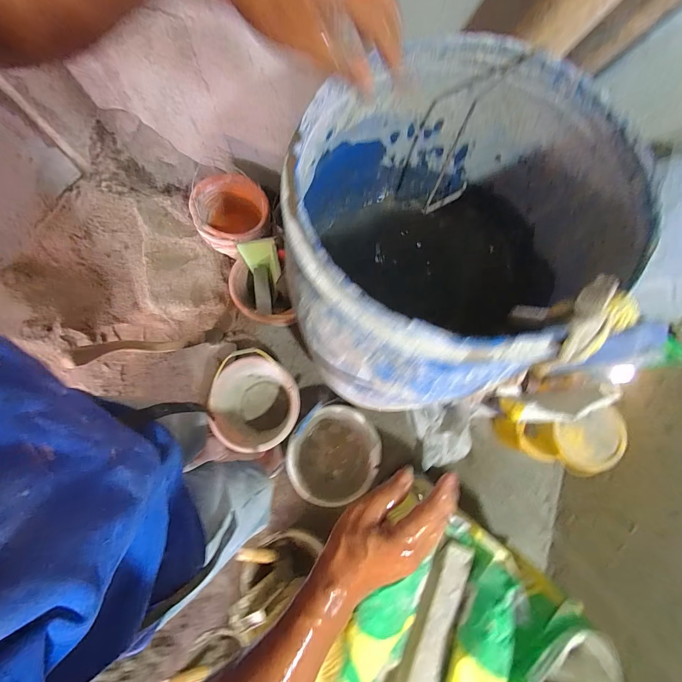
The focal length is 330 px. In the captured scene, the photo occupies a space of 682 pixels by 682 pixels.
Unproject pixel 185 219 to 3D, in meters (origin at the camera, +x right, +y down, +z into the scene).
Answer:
(-0.635, -0.494, 1.328)

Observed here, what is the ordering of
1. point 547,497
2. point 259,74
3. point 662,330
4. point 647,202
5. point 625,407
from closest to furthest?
point 647,202
point 662,330
point 259,74
point 625,407
point 547,497

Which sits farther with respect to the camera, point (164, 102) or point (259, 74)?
point (164, 102)

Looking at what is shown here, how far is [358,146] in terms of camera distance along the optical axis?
590mm

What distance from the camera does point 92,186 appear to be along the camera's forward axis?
1248mm

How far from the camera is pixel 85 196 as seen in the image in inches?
48.76

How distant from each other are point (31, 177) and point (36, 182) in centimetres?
1.6

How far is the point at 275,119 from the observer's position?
1.003 meters

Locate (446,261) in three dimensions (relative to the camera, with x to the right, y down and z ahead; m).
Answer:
(0.255, -0.190, 0.782)

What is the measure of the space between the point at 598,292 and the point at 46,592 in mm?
477

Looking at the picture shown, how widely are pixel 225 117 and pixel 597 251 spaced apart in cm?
112.2

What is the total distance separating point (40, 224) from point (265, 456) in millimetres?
1159

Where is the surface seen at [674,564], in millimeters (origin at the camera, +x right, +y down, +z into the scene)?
(769, 515, 750)

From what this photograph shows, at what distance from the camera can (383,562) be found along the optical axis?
0.287 metres

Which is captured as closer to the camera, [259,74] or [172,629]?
[259,74]

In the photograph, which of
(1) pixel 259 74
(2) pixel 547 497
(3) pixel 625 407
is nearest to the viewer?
(1) pixel 259 74

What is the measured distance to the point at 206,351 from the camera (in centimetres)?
127.2

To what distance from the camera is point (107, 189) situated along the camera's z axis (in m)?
1.261

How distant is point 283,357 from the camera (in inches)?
50.66

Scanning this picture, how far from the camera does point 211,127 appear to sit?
112.3 cm

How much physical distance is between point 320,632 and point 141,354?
1.217 m

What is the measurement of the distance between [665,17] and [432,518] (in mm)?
771

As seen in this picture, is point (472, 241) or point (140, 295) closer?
point (472, 241)
